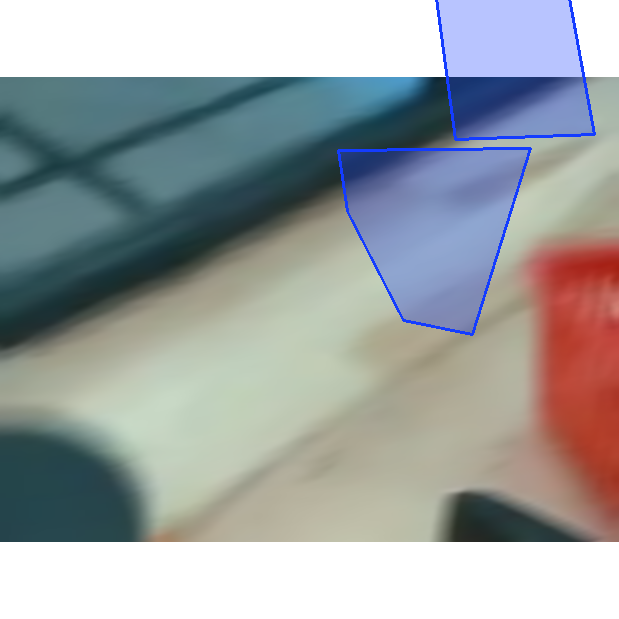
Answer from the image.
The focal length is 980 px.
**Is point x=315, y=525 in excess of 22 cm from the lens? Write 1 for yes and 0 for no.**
1

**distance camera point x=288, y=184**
42.5 cm

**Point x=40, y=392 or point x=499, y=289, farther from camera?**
Point x=499, y=289

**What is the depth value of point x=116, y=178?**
215.6 cm

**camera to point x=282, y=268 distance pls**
39.2 cm

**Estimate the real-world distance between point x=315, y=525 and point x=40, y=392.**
10.3 cm

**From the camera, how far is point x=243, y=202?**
40.8 cm

